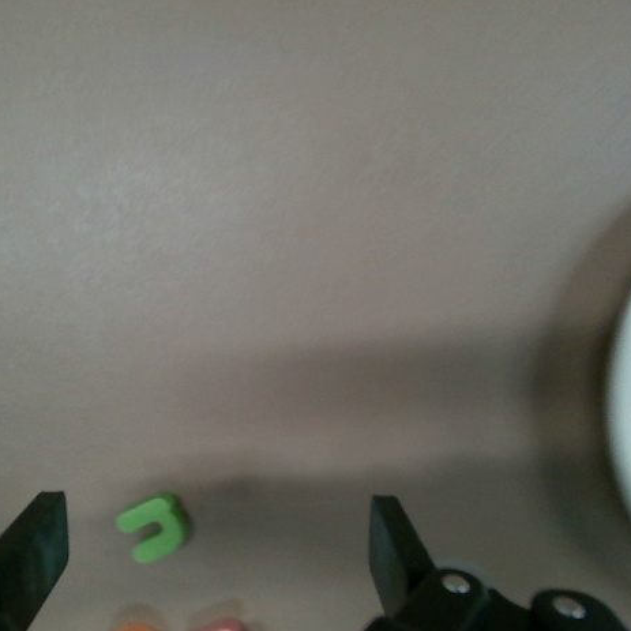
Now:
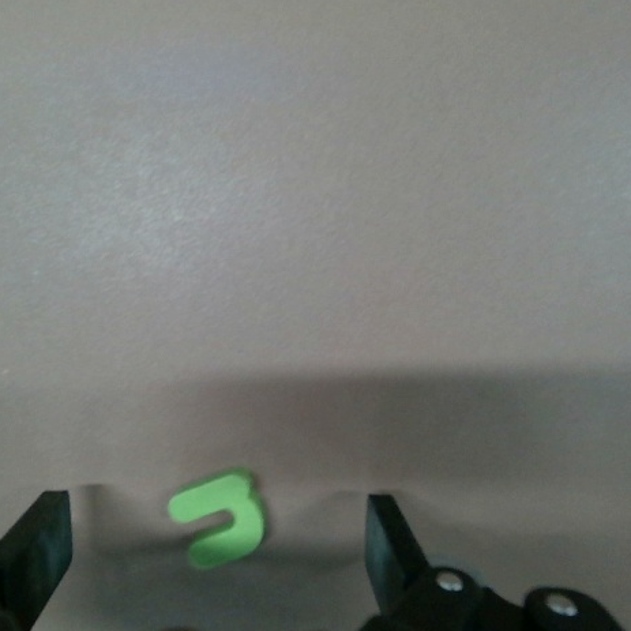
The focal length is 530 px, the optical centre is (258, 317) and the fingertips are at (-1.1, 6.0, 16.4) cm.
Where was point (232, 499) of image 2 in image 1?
[160, 515]
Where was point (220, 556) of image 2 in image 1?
[155, 553]
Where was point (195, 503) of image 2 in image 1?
[135, 518]
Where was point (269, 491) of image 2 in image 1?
[188, 507]
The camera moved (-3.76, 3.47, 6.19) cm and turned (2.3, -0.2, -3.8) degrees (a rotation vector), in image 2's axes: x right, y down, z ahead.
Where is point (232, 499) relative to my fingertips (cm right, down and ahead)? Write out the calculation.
Match in image 1: (160, 515)
Lens distortion: small
Corrected for the turn = (160, 515) rotated by (-2.3, 0.2, 3.8) degrees = (147, 532)
Parallax in x = 147 - 232 = -85 px
Pixels from centre = 147 - 258 = -111 px
Depth = (focal length * move right - pixels from centre * move ahead) / parallax = (530 * (-3.76) - (-111) * 6.19) / (-85) = (-1992.8 - (-687.09)) / (-85) = -1305.71 / (-85) = 15.4 cm
Right of the camera = (x - centre x) * depth / focal length = (232 - 258) * 15.4 / 530 = -0.8 cm
Down from the camera = (y - centre y) * depth / focal length = (499 - 317) * 15.4 / 530 = 5.3 cm
From the fingertips = (right, down, depth) - fingertips = (-0.8, 5.3, 15.4) - (-1.1, 6.0, 16.4) = (0.3, -0.7, -1.0) cm
Would closing now pinch that exact spot? yes
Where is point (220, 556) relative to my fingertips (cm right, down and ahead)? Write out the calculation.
Match in image 1: (155, 553)
Lens distortion: small
Corrected for the turn = (155, 553) rotated by (-2.3, 0.2, 3.8) degrees = (139, 571)
Parallax in x = 139 - 220 = -81 px
Pixels from centre = 139 - 258 = -119 px
Depth = (focal length * move right - pixels from centre * move ahead) / parallax = (530 * (-3.76) - (-119) * 6.19) / (-81) = (-1992.8 - (-736.61)) / (-81) = -1256.19 / (-81) = 15.5 cm
Right of the camera = (x - centre x) * depth / focal length = (220 - 258) * 15.5 / 530 = -1.1 cm
Down from the camera = (y - centre y) * depth / focal length = (556 - 317) * 15.5 / 530 = 7.0 cm
From the fingertips = (right, down, depth) - fingertips = (-1.1, 7.0, 15.5) - (-1.1, 6.0, 16.4) = (0.0, 1.0, -0.9) cm
Would closing now pinch that exact spot? yes
